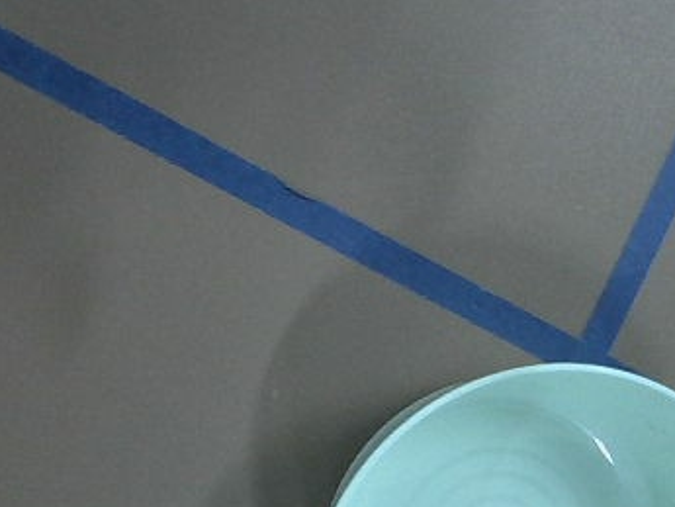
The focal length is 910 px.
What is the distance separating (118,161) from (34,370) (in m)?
0.057

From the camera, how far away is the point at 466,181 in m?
0.246

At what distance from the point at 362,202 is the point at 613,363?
0.084 metres

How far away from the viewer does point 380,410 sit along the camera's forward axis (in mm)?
244

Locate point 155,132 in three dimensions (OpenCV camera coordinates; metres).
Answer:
(-0.046, -0.031, 0.233)

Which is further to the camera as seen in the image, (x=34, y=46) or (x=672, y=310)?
(x=672, y=310)

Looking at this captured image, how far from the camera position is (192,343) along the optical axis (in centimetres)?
23.7

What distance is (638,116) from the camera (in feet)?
0.825

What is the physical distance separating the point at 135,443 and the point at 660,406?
13.1 cm

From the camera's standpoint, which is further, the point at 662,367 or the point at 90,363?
the point at 662,367

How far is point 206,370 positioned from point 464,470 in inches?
2.90

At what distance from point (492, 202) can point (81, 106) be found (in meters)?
0.110

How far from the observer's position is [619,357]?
253 millimetres

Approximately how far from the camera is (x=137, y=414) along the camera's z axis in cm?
23.6

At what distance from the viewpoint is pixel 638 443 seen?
0.233 meters

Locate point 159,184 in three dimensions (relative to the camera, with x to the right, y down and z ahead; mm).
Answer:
(-46, -18, 234)

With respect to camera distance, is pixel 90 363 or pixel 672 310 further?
pixel 672 310

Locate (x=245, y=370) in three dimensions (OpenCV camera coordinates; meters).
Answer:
(-0.024, 0.031, 0.239)

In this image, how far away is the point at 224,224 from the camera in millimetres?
237

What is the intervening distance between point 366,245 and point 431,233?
0.059 ft

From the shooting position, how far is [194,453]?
238 mm
